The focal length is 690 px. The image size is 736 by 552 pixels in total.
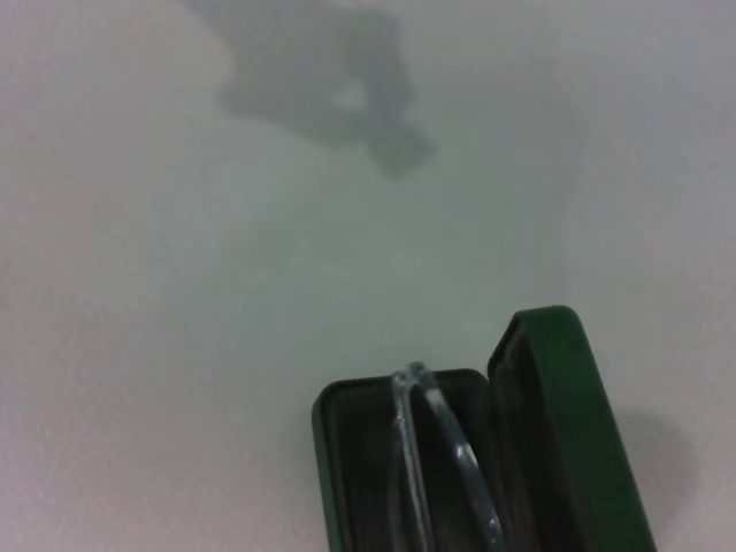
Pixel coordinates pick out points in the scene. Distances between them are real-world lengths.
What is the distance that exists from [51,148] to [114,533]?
0.14 m

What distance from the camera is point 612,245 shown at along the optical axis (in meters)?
0.30

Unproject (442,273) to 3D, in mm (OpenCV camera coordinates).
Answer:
(26, -2, 275)

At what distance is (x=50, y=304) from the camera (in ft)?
0.78

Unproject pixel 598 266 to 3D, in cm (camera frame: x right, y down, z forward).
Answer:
(9.4, -0.5, 29.5)

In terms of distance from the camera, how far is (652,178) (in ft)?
1.06

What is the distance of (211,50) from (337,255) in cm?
10.6

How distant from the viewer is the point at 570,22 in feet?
1.16

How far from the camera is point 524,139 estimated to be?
0.32m

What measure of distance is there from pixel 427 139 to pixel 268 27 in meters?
0.09

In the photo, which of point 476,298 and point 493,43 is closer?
point 476,298

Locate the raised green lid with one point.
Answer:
[560, 427]

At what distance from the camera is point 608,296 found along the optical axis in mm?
290

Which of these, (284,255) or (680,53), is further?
(680,53)

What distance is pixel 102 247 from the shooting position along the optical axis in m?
0.25

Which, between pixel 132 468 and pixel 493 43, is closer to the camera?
pixel 132 468

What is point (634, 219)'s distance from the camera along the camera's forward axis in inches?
12.23

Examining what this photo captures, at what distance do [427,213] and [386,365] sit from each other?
0.226 feet

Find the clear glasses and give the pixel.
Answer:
[466, 465]
